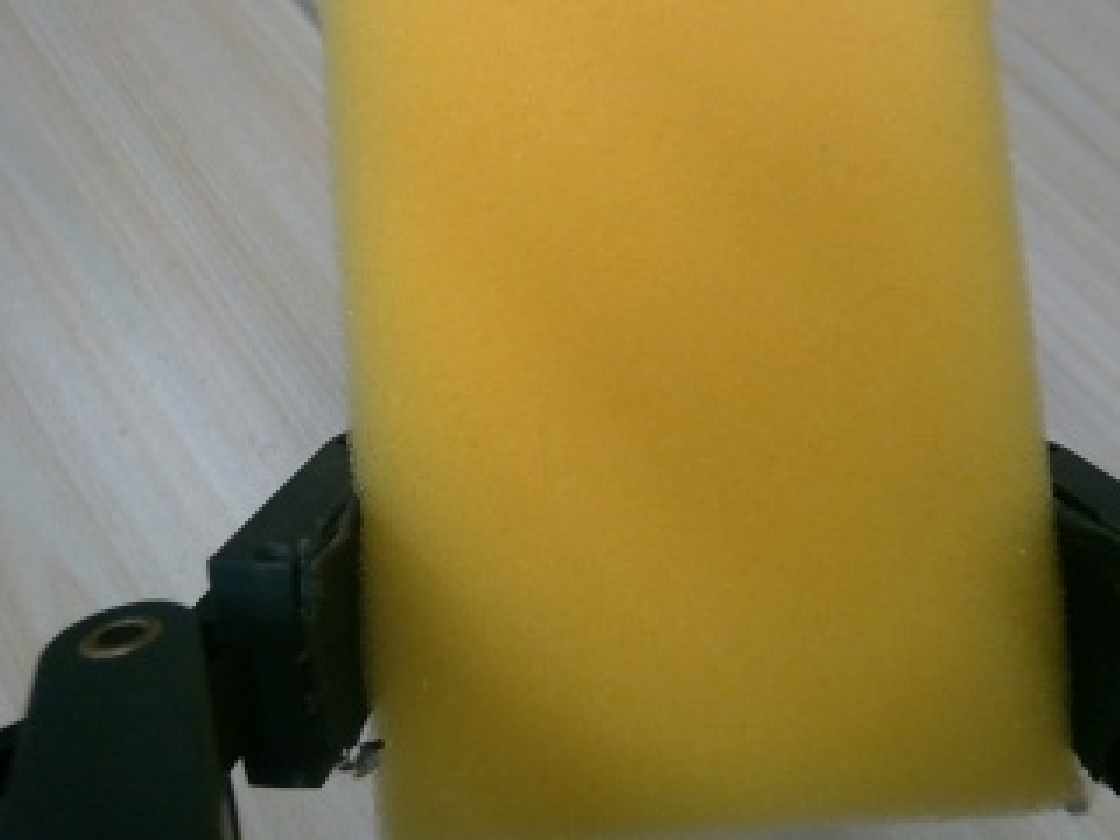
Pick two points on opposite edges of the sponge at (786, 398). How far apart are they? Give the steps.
True size ≈ 6.9 cm
Opposite edges: (355, 426), (1033, 382)
Size in pixels = √((1033 − 355)² + (426 − 382)²) = 679 px
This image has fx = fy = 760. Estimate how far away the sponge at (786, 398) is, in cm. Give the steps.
Depth = focal length × true size / size in pixels = 760 × 6.9 / 679 = 7.7 cm
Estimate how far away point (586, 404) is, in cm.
7.3
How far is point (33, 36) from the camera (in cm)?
23.3
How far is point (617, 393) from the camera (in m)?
0.074
